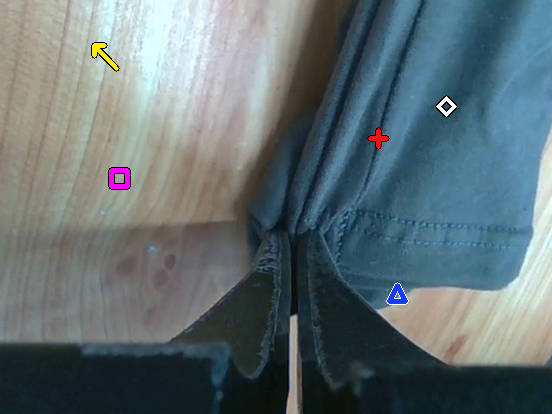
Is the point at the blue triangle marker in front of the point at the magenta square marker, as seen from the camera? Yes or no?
no

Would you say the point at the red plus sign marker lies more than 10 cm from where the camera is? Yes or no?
yes

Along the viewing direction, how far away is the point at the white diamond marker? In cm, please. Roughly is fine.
That's 15 cm.

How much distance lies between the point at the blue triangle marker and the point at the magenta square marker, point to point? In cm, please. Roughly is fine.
I get 10 cm.

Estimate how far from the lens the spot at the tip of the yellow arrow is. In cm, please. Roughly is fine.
About 11 cm.

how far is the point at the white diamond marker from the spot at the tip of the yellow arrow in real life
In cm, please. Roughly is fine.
Around 10 cm.

